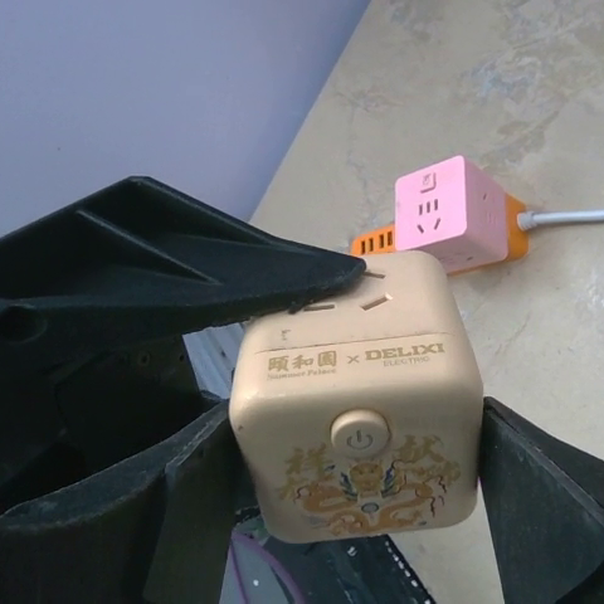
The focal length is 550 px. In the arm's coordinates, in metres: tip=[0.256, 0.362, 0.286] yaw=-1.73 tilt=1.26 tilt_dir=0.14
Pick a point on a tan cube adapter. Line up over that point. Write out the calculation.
Tan cube adapter: at (355, 412)
Spot straight below the gripper: (360, 406)
Error right in the picture ≈ 0.022 m
Error up in the picture ≈ -0.007 m
Picture right, in the arm's axes = (cos(yaw), sin(yaw)) = (cos(-1.73), sin(-1.73)) = (-0.159, -0.987)
Picture up, in the arm's axes = (-sin(yaw), cos(yaw)) = (0.987, -0.159)
Move = error right × picture right + error up × picture up = 0.022 × (-0.159, -0.987) + (-0.007) × (0.987, -0.159) = (-0.010, -0.021) m
Goal = tip + move = (0.256, 0.362) + (-0.010, -0.021) = (0.246, 0.341) m
Distance to move = √((-0.010)² + (-0.021)²) = 0.023 m
Lined up before the move (within 0.02 m)? 0.023 ≥ 0.02, so no
